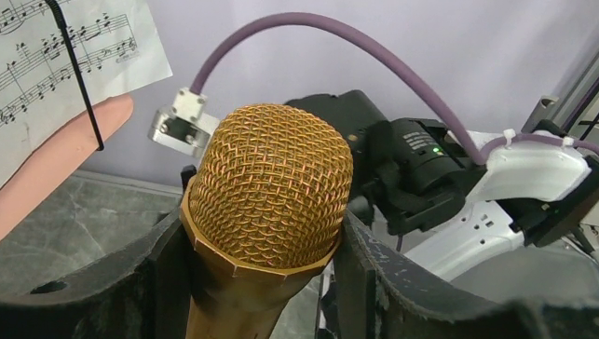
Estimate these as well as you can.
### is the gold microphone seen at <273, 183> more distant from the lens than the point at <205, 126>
Nope

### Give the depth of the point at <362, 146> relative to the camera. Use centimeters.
24.3 centimeters

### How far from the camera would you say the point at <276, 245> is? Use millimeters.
104 millimeters

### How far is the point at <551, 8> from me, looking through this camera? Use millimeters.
525 millimeters

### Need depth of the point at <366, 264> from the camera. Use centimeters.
9.1 centimeters

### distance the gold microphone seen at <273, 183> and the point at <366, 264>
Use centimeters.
3.0 centimeters

